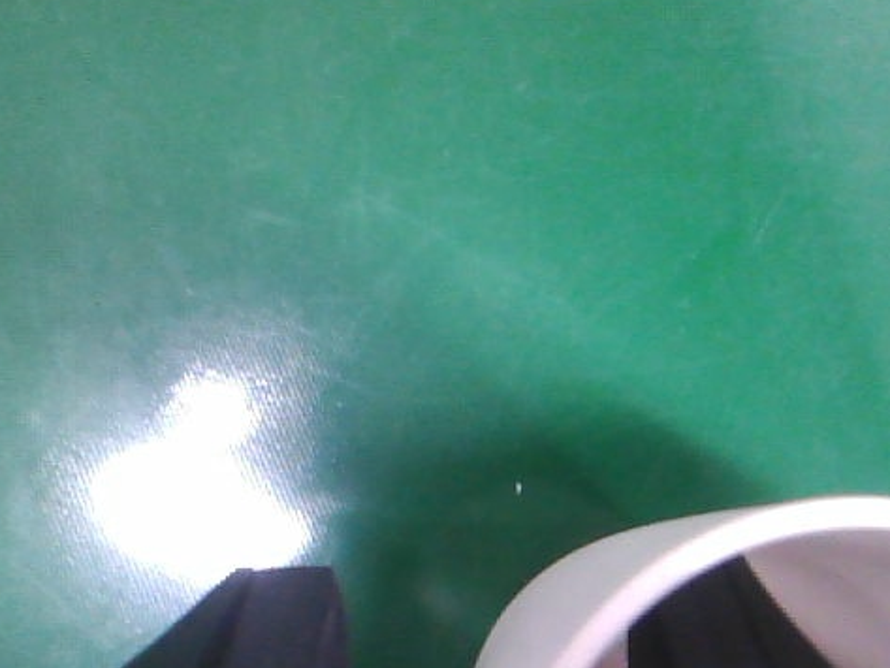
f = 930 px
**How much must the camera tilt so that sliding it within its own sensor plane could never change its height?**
10 deg.

